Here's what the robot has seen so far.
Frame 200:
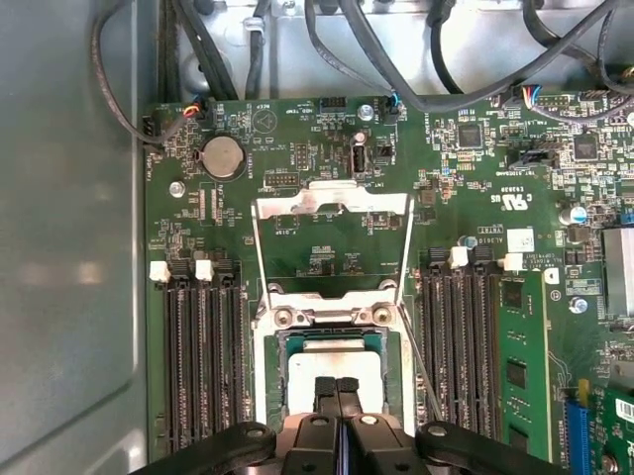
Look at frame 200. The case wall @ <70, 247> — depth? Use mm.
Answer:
139 millimeters
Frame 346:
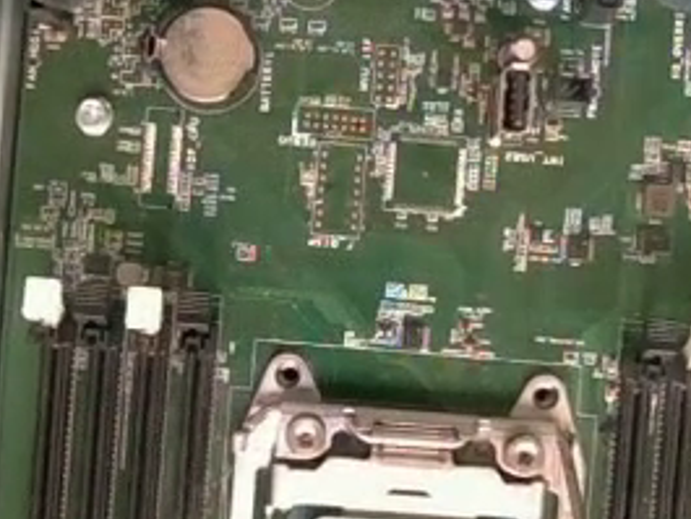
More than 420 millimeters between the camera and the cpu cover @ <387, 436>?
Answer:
no
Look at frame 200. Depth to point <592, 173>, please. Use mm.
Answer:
195 millimeters
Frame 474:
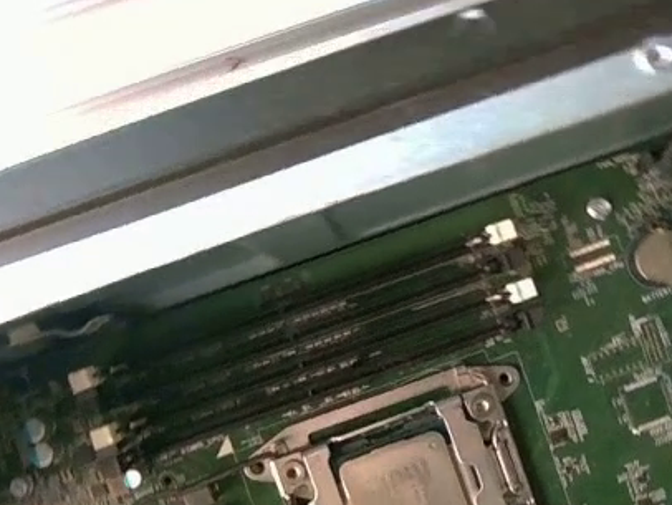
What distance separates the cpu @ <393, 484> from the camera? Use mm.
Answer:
220 millimeters
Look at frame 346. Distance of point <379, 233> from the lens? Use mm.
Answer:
225 millimeters
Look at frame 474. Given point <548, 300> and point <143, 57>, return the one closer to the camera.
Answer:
point <548, 300>
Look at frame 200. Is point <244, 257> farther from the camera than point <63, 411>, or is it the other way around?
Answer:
point <244, 257>
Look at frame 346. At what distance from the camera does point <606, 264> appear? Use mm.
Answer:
225 millimeters
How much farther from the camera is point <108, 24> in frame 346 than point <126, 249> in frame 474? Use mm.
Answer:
139 millimeters
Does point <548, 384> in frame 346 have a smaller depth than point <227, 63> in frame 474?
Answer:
yes
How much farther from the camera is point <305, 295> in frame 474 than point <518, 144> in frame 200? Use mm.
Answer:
39 millimeters
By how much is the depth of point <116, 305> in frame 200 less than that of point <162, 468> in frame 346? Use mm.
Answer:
53 millimeters
